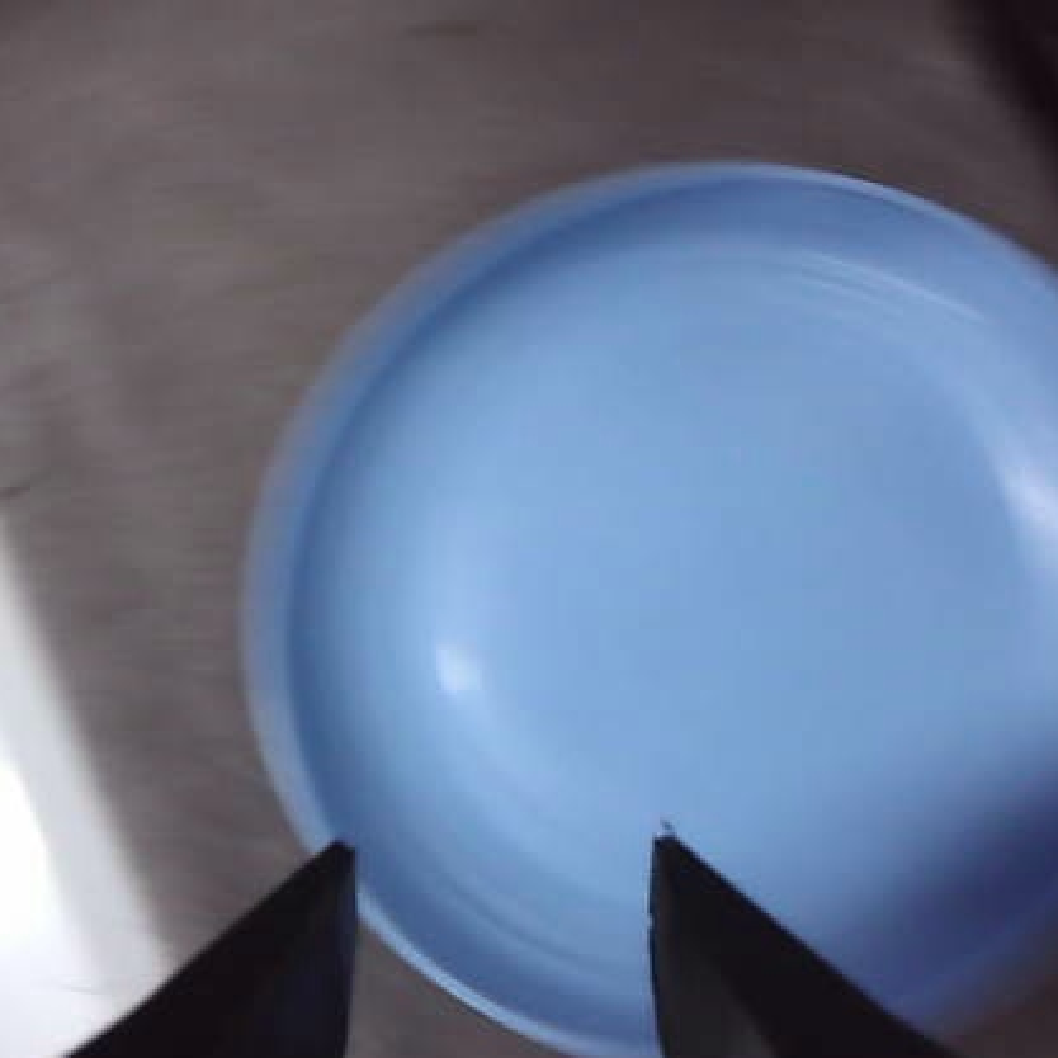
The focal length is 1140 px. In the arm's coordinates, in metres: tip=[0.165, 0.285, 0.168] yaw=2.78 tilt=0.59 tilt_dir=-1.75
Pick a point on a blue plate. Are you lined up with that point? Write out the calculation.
Blue plate: at (757, 561)
Spot straight below the gripper: (566, 863)
Error right in the picture ≈ 0.043 m
Error up in the picture ≈ 0.069 m
Picture right, in the arm's axes = (cos(yaw), sin(yaw)) = (cos(2.78), sin(2.78)) = (-0.935, 0.354)
Picture up, in the arm's axes = (-sin(yaw), cos(yaw)) = (-0.354, -0.935)
Move = error right * picture right + error up * picture up = 0.043 * (-0.935, 0.354) + 0.069 * (-0.354, -0.935) = (-0.065, -0.049) m
Goal = tip + move = (0.165, 0.285) + (-0.065, -0.049) = (0.100, 0.236) m
Distance to move = sqrt((-0.065)^2 + (-0.049)^2) = 0.081 m
Lined up (within 0.02 m)? 0.081 >= 0.02, so no
